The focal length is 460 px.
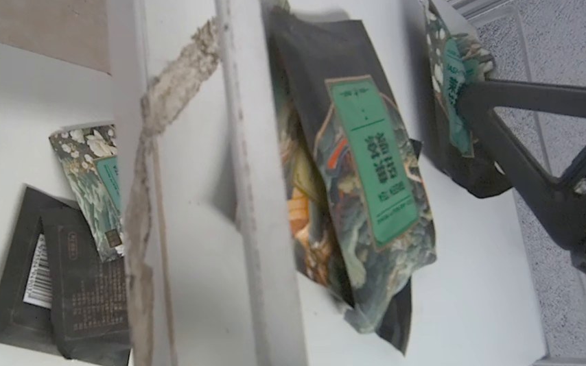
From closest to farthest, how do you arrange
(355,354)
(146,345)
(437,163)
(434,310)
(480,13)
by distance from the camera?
1. (146,345)
2. (355,354)
3. (434,310)
4. (437,163)
5. (480,13)

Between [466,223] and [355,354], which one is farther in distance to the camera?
[466,223]

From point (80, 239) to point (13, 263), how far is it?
0.039 metres

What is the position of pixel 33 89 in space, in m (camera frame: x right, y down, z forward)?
(-0.151, -0.052, 0.243)

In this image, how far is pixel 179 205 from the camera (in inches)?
3.78

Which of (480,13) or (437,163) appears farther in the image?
(480,13)

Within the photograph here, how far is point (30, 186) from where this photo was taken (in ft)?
0.750

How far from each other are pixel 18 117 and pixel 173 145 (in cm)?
18.7

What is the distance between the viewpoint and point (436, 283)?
0.648ft

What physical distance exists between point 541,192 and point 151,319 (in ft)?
0.624

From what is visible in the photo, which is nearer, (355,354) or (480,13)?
(355,354)

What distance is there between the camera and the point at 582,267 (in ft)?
0.708

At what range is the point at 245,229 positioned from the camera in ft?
0.253

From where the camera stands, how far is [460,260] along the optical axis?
0.734ft

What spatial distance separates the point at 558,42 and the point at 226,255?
0.821 meters

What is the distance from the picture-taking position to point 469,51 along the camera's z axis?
0.243m

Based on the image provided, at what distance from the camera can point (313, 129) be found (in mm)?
132

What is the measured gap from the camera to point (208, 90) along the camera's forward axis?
111 millimetres

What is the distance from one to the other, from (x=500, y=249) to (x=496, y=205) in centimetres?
2.4

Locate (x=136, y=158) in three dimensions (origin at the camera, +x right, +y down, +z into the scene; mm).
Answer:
(-34, -5, 94)

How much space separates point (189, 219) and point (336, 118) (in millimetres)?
60

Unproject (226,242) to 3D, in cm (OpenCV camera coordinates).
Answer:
(-1.6, 1.3, 10.6)

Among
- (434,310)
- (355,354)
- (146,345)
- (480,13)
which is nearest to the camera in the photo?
(146,345)
